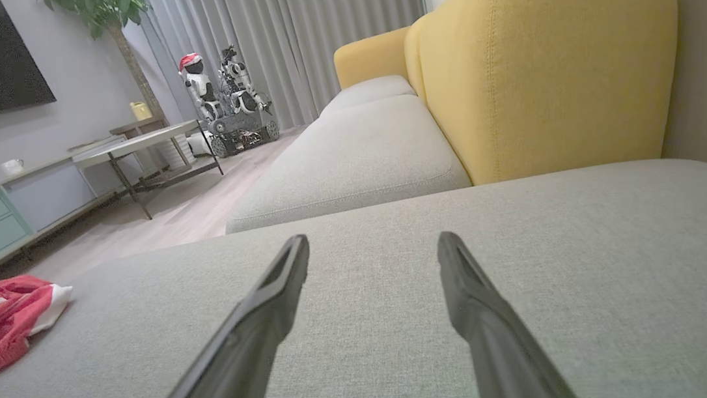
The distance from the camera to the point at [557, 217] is 33.0 cm.
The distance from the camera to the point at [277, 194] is 73.6 cm.
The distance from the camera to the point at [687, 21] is 43.4 cm.
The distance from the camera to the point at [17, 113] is 228.0 cm.
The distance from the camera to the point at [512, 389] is 5.8 cm.
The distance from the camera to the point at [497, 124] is 53.8 cm.
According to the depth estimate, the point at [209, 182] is 257.2 cm from the camera.
